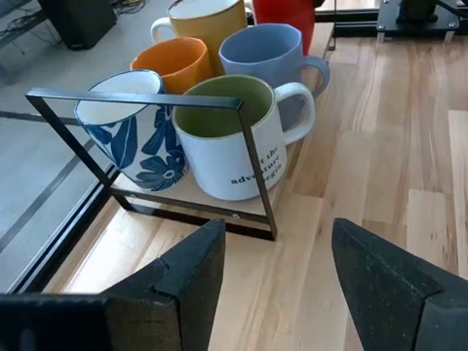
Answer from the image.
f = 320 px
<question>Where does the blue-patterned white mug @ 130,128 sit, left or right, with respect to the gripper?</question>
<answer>Relative to the gripper, the blue-patterned white mug @ 130,128 is on the left.</answer>
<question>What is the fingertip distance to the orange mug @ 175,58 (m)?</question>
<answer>The straight-line distance between the gripper tips and the orange mug @ 175,58 is 0.328 meters.</answer>
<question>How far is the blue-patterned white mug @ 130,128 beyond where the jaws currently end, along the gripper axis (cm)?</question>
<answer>The approach depth from the fingertips to the blue-patterned white mug @ 130,128 is about 17.3 centimeters.</answer>
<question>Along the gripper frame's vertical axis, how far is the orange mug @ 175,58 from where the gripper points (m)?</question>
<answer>The up/down move of the end effector in its own frame that lines it up with the orange mug @ 175,58 is 0.062 meters up.</answer>
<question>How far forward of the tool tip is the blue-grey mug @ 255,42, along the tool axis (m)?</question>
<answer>The gripper's remaining advance to be level with the blue-grey mug @ 255,42 is 0.295 meters.</answer>
